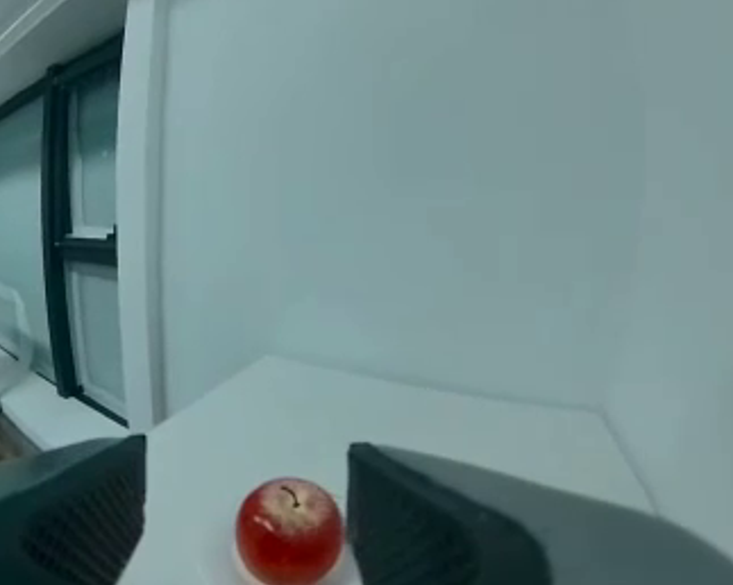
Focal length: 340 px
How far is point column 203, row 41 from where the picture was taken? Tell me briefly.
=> 58.9 cm from the camera.
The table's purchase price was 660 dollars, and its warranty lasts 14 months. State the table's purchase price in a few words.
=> 660 dollars
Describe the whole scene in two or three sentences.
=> A shiny red apple sits on a white table between the two dark jaws of a gripper. Behind the table is a plain pale wall, and a dark-framed window is on the left.
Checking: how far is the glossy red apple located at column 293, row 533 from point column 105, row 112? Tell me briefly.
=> About 160.4 cm apart.
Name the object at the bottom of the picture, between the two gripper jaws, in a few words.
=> A red apple
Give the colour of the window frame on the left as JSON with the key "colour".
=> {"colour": "black"}
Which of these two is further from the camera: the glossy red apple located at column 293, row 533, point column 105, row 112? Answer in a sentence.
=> The more distant is point column 105, row 112.
